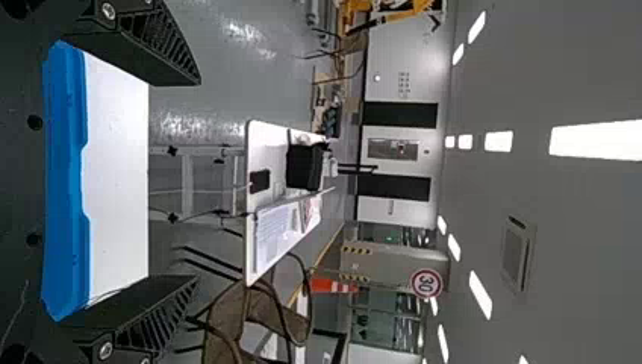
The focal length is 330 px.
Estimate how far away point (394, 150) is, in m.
9.403
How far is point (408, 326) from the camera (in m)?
9.857
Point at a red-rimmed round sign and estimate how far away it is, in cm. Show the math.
Pixel: (426, 282)
Edges: (411, 283), (442, 283)
Size in pixels = 442 - 411 = 31 px
Physical size: about 45.1 cm
Distance from the camera = focal length * physical size / size in pixels = 330 * 45.1 / 31 = 480.1 cm
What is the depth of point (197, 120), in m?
2.058
